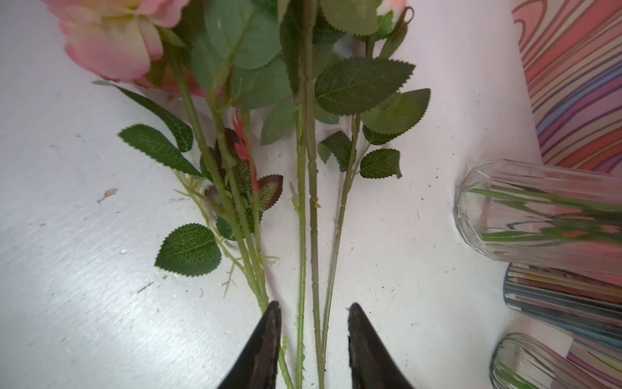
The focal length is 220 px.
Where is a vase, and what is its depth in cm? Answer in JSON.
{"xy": [541, 215], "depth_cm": 20.8}
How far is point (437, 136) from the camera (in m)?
0.245
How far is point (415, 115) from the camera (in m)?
0.149
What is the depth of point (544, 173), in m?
0.211
